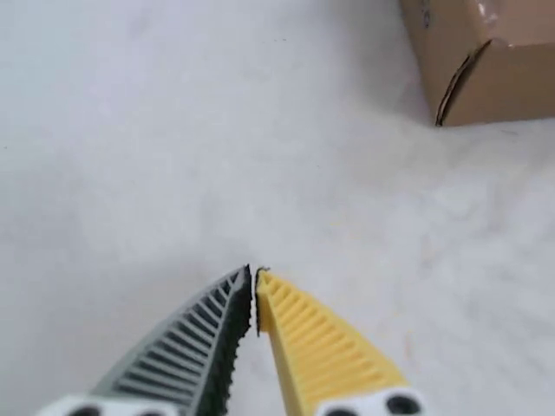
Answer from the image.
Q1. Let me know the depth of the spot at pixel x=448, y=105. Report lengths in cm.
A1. 16.7 cm from the camera.

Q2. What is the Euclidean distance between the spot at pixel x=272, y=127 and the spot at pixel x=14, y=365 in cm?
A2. roughly 14.8 cm

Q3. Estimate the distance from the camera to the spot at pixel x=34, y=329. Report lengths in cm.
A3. Roughly 16.2 cm.

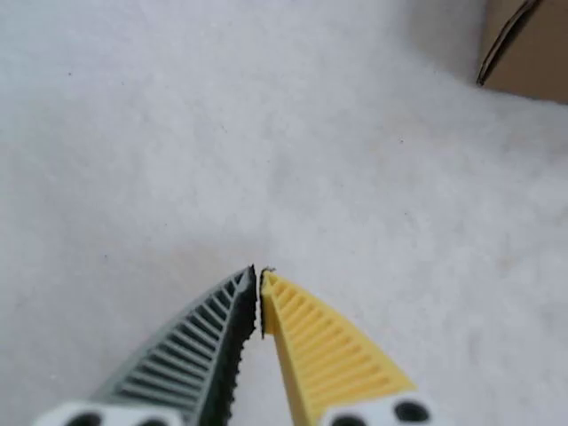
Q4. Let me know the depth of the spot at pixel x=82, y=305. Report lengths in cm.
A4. 15.8 cm from the camera.

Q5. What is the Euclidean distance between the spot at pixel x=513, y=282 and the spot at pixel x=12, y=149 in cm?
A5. roughly 21.6 cm

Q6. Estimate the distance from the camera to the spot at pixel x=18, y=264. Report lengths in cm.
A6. Roughly 16.5 cm.

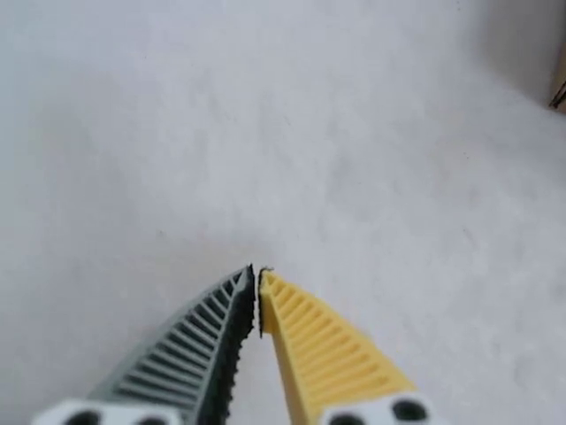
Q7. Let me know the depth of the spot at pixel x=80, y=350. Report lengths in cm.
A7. 15.3 cm from the camera.

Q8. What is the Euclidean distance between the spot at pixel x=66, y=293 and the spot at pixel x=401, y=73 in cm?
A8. roughly 16.8 cm

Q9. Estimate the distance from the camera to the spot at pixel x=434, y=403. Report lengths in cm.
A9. Roughly 13.9 cm.

